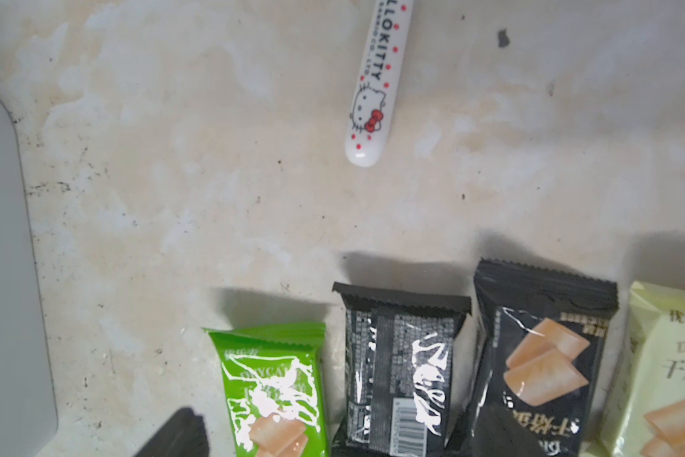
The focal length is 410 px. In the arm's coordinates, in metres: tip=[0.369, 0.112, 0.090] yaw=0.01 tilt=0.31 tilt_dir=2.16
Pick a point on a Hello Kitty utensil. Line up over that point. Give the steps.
Hello Kitty utensil: at (377, 86)
Going straight down, the gripper lands at: (378, 264)
Error right in the image ≈ 0.000 m
Error up in the image ≈ 0.068 m
Image right, in the arm's axes = (cos(yaw), sin(yaw)) = (cos(0.01), sin(0.01)) = (1.000, 0.010)
Image up, in the arm's axes = (-sin(yaw), cos(yaw)) = (-0.010, 1.000)
Move = error right × image right + error up × image up = 0.000 × (1.000, 0.010) + 0.068 × (-0.010, 1.000) = (-0.001, 0.068) m
Target = tip + move = (0.369, 0.112) + (-0.001, 0.068) = (0.368, 0.180) m
Distance to move = √((-0.001)² + 0.068²) = 0.068 m
Already lined up (within 0.02 m)? 0.068 ≥ 0.02, so no
